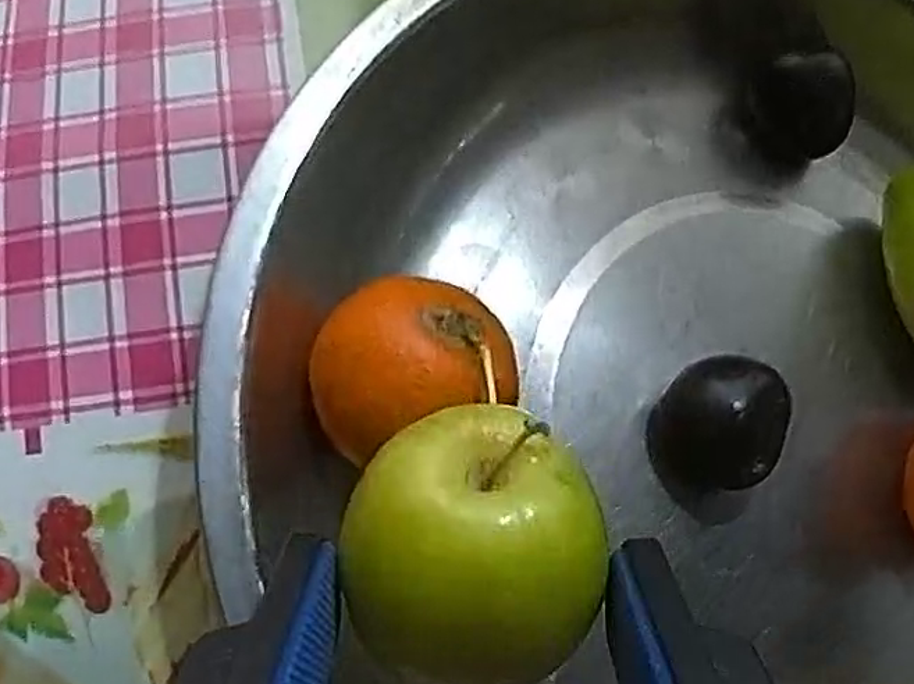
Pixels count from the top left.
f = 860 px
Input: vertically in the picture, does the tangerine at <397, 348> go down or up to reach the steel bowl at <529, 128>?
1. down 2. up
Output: 2. up
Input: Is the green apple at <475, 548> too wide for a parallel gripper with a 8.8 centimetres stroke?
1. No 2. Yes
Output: 1. No
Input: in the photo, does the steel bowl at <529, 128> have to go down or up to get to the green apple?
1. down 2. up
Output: 1. down
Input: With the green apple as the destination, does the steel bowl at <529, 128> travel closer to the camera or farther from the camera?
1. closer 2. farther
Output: 1. closer
